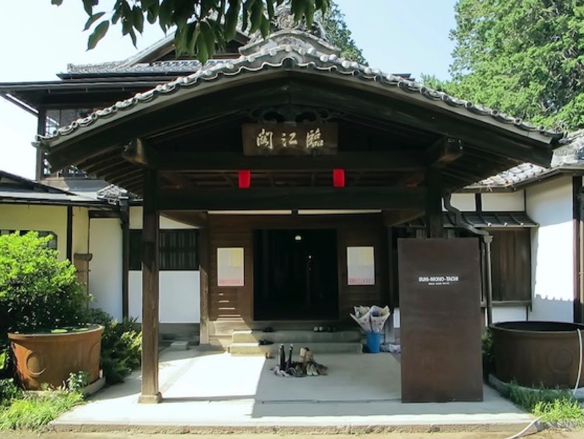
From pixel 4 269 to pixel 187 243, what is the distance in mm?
5361

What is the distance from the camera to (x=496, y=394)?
23.2ft

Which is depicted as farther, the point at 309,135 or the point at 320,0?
the point at 309,135

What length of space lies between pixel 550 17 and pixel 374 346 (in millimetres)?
18671

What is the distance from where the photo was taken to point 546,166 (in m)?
6.29

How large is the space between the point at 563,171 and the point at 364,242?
4.36 meters

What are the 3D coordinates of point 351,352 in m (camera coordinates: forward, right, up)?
(10.44, 1.23, -2.76)

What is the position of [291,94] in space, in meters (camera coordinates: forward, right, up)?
(6.07, 0.00, 1.50)

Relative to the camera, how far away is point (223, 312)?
11.4 meters

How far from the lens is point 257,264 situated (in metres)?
16.7

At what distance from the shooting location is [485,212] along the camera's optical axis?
1141 cm

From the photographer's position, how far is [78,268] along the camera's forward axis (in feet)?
38.4

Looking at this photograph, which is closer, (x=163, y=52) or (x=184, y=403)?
(x=184, y=403)

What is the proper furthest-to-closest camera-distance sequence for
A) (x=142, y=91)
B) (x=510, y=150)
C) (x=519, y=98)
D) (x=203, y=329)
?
(x=519, y=98) > (x=142, y=91) > (x=203, y=329) > (x=510, y=150)

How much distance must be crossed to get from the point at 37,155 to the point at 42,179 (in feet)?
2.49

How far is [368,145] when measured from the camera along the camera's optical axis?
7200mm

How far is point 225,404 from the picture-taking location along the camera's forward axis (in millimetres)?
6804

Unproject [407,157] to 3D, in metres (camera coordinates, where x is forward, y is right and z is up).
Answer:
(6.96, 1.60, 0.85)

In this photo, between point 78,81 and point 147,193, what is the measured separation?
9.24 metres

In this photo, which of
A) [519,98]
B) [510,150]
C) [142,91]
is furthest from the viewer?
[519,98]

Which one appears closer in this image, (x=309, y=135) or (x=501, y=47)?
(x=309, y=135)

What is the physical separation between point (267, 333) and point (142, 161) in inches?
228

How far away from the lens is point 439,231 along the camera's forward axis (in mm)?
6905
